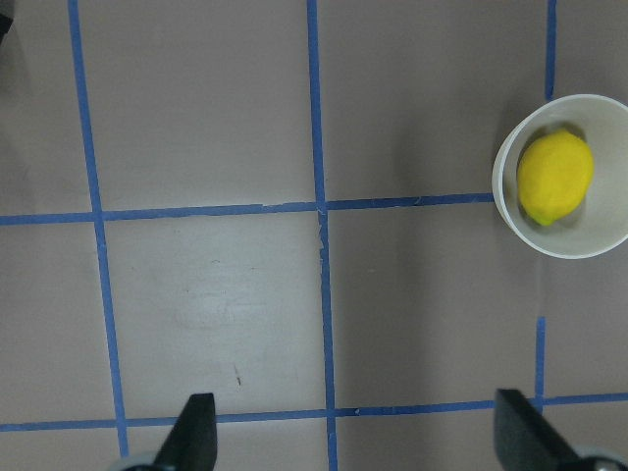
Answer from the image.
The displacement from the fingertips to the bowl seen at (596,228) in the end-effector frame is 264 millimeters right, 33 millimeters up and 300 millimeters forward.
The displacement from the fingertips to the lemon in the end-effector frame is 208 millimeters right, 88 millimeters up and 278 millimeters forward.
